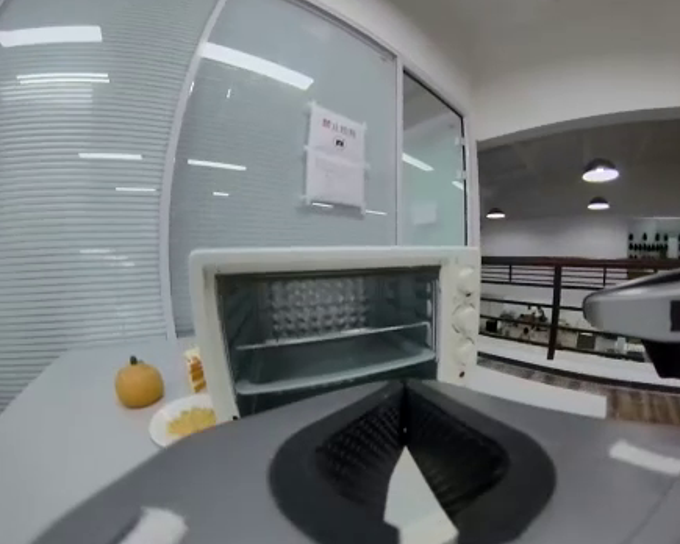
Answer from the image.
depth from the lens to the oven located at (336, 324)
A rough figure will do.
2 feet
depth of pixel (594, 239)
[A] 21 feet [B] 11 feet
[B]
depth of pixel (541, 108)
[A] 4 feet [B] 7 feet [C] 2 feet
[A]
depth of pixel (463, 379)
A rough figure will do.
1 foot
